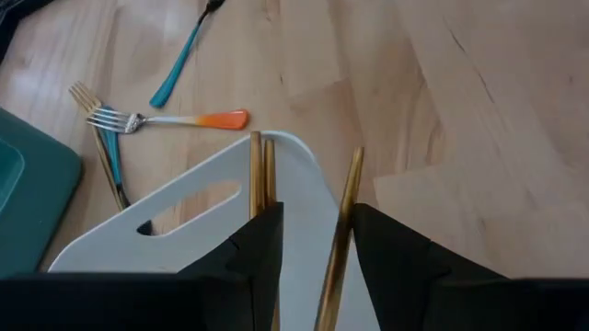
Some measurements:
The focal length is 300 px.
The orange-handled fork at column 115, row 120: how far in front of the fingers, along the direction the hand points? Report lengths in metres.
Approx. 0.200 metres.
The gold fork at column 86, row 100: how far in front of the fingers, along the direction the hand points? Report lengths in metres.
Approx. 0.243 metres.
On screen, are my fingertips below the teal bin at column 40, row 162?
Yep.
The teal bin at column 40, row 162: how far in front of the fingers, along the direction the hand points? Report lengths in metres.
Approx. 0.137 metres.
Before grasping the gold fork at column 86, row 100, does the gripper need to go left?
Yep
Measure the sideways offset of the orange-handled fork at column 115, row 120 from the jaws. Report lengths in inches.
From here, 7.6 inches left.
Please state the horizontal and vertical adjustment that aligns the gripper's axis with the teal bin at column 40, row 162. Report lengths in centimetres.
The gripper should go 22.5 centimetres left and 2.4 centimetres down.
